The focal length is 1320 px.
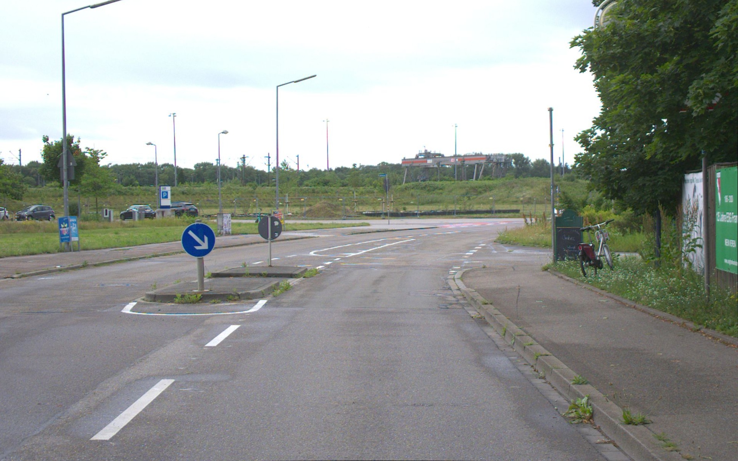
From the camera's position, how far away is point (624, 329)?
1564 centimetres

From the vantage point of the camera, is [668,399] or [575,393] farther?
[575,393]

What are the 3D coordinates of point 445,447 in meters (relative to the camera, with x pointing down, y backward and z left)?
(1.46, -8.71, -0.52)

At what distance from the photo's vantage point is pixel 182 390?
11225 millimetres

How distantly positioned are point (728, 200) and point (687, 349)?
729 cm

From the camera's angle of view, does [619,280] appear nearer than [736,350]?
No

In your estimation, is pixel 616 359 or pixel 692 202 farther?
pixel 692 202

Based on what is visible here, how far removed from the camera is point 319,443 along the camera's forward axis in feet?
28.9

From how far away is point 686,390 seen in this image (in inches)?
408

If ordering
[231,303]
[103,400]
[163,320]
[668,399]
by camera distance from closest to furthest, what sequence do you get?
[668,399]
[103,400]
[163,320]
[231,303]

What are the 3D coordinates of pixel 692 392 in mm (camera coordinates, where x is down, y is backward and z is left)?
(1291, -10245, -2531)

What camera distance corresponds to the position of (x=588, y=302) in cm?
1999

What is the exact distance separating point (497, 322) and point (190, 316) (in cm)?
461

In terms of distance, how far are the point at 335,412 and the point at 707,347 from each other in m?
4.87

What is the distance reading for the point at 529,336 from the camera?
1511 centimetres

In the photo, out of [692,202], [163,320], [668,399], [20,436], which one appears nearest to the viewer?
[20,436]

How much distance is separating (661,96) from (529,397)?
5.95 metres

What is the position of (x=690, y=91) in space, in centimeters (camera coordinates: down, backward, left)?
(-157, -1539, -378)

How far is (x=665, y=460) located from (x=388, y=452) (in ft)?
5.94

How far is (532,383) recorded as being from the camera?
11.9m

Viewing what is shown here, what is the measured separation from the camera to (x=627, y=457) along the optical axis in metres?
8.34

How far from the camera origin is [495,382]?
12.0 m

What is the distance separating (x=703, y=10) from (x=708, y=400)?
5.82 meters
